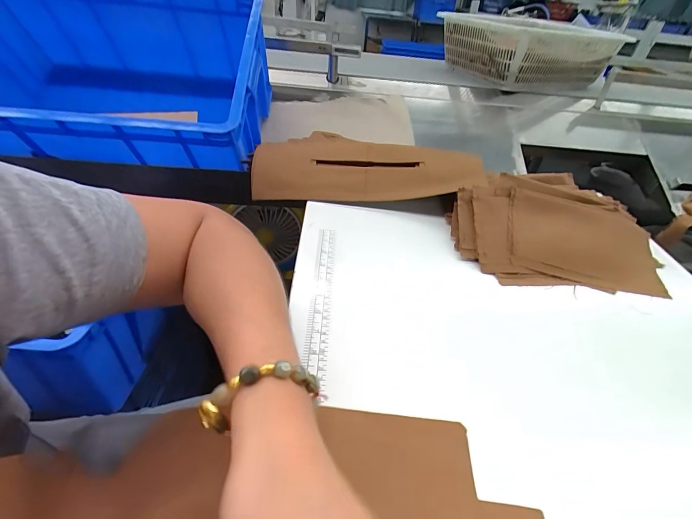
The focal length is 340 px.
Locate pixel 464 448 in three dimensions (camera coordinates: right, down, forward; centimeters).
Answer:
(9.3, 14.7, 25.9)

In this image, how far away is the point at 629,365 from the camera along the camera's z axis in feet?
1.31

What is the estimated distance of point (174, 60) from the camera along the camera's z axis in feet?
2.52

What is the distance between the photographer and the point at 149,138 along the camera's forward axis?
0.55 meters

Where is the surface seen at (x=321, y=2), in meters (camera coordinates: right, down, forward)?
(-0.115, -1.242, 1.682)

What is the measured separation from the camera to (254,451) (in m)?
0.16

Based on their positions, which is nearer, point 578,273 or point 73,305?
point 73,305

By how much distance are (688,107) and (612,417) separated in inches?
37.60

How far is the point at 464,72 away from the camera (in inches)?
37.55

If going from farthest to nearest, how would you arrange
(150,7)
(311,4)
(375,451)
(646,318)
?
(311,4) > (150,7) > (646,318) > (375,451)

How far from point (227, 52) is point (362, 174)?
43.9 cm

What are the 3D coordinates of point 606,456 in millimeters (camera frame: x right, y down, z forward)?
(328, 247, 408)

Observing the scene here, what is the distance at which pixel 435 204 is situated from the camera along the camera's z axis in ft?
1.66

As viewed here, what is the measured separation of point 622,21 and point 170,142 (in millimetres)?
1933

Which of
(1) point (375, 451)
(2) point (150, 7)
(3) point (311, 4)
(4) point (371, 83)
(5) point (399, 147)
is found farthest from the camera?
(3) point (311, 4)

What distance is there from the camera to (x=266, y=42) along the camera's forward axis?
794 millimetres

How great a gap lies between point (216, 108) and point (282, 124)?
0.467 ft

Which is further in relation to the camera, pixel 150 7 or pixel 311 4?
pixel 311 4

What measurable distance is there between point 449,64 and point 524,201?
2.422 feet

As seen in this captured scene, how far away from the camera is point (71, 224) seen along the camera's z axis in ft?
0.74

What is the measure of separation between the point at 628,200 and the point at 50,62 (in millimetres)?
2110

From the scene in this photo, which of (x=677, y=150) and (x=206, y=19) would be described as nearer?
(x=206, y=19)

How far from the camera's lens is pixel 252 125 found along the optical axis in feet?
2.12
